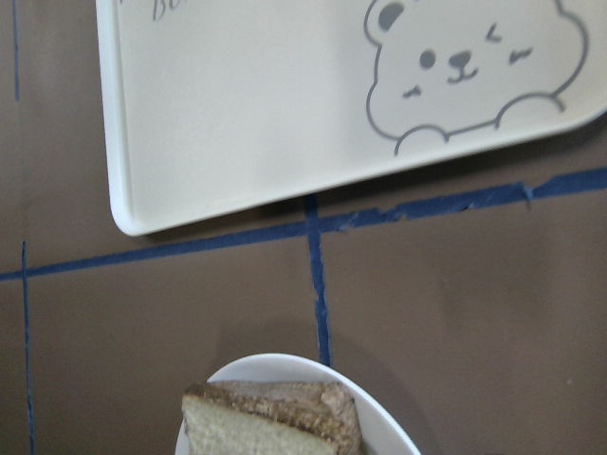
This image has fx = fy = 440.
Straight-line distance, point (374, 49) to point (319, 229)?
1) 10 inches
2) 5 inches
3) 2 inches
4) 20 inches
2) 5 inches
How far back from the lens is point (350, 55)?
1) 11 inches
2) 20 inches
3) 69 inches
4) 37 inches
1) 11 inches
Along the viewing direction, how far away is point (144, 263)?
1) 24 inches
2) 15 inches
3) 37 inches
2) 15 inches
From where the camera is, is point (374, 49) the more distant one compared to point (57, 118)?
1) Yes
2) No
2) No
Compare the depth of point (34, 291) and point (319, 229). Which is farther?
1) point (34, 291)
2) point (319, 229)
1) point (34, 291)
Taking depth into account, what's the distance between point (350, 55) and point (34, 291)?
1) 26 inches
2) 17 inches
2) 17 inches
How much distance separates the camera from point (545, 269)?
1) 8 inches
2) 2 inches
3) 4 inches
1) 8 inches
